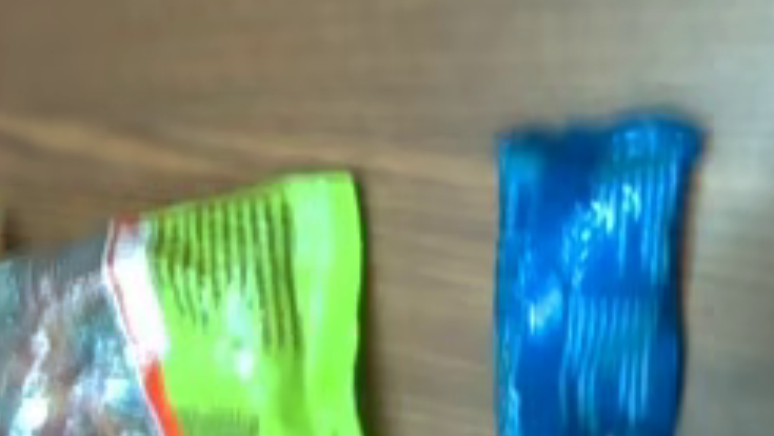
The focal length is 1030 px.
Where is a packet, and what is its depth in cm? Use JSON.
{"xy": [592, 178], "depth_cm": 29.2}
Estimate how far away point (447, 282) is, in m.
0.339
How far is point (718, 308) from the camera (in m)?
0.311
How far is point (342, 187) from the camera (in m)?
0.339
